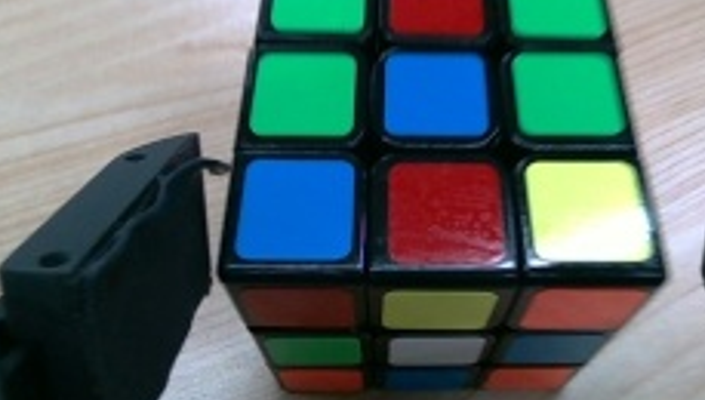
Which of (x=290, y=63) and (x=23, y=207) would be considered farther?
(x=23, y=207)

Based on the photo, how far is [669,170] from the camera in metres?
0.152

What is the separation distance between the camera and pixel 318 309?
0.088m

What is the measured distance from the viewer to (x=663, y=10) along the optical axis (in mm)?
176

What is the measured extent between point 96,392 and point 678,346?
11.1 cm

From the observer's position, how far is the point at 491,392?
0.129m

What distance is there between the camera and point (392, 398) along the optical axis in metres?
0.130

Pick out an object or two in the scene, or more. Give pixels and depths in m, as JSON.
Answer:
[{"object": "scrambled colour cube", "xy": [438, 146], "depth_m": 0.078}]

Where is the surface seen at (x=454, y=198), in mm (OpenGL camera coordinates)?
(12, 0, -77)

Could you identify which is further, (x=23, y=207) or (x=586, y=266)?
(x=23, y=207)

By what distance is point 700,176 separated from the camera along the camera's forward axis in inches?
5.93

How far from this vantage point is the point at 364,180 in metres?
0.077

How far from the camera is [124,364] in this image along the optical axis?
7.5cm

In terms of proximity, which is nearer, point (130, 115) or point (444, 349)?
point (444, 349)

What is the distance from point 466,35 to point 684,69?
99 millimetres

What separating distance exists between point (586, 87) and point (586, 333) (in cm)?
3.2

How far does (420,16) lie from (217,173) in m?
0.076

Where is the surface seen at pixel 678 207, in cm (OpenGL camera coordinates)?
(7.4, -0.2, -14.7)
